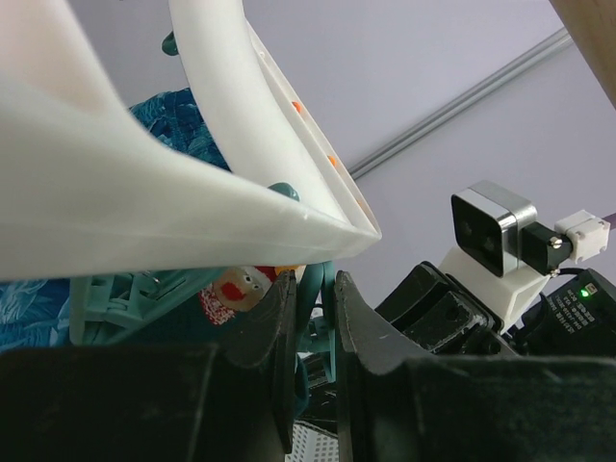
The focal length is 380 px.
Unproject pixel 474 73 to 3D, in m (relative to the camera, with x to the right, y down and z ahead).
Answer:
(0.378, -0.370, 0.874)

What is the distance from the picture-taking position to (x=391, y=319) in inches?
8.47

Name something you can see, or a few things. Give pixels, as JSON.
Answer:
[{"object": "shared hanger", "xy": [115, 192]}]

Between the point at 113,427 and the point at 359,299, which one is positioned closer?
the point at 113,427

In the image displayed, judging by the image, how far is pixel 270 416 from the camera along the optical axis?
2.44 inches

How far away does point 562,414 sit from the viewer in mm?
30

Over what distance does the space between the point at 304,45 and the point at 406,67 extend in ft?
0.81

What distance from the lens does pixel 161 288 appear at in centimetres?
13.3

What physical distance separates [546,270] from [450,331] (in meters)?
0.06

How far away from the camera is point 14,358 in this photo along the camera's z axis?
0.03 meters

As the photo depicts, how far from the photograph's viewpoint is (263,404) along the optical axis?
0.180 feet

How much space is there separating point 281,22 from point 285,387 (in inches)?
26.79

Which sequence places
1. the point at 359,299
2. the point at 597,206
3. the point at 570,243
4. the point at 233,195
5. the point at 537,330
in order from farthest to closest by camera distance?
the point at 597,206
the point at 537,330
the point at 570,243
the point at 359,299
the point at 233,195

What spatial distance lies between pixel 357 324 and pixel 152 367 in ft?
0.21

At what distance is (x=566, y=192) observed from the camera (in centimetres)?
78.1

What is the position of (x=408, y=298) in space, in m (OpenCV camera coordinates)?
(0.055, 0.039, 0.217)

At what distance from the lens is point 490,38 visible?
807 millimetres

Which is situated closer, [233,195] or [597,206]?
[233,195]
